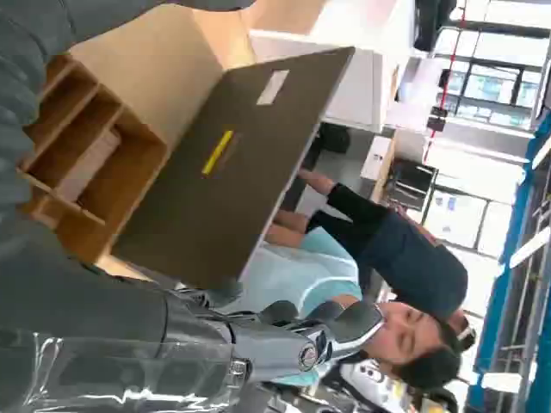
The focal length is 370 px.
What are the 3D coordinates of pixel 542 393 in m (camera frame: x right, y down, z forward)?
(2.863, 2.007, 3.860)

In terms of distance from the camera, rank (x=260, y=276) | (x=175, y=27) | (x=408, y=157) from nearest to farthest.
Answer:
(x=175, y=27) → (x=260, y=276) → (x=408, y=157)

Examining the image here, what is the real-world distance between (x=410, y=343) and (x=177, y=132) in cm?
66.3

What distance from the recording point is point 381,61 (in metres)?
0.58

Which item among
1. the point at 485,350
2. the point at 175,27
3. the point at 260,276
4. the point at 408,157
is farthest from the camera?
the point at 485,350

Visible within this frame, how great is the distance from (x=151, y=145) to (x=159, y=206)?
124 mm

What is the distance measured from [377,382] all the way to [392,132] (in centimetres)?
195.6

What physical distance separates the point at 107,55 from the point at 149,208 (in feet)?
0.64

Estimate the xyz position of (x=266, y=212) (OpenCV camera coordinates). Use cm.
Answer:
(-0.9, 0.6, 39.1)

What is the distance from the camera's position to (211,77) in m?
0.60

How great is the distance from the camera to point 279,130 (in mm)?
450

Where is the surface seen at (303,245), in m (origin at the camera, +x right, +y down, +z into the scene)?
(0.079, 0.110, 1.043)

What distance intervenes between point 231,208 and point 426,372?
650 mm

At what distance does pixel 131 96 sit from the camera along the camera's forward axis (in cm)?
46.7

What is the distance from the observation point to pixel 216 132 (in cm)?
52.3

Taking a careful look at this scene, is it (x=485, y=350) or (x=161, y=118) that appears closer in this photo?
(x=161, y=118)

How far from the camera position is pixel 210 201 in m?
0.45

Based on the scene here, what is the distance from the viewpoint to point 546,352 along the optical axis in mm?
4035

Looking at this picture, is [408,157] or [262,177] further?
[408,157]

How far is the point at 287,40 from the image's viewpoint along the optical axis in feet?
2.07

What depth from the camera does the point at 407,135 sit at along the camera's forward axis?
3041 mm

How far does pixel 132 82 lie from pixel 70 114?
16.0 centimetres

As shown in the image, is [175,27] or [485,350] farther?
[485,350]
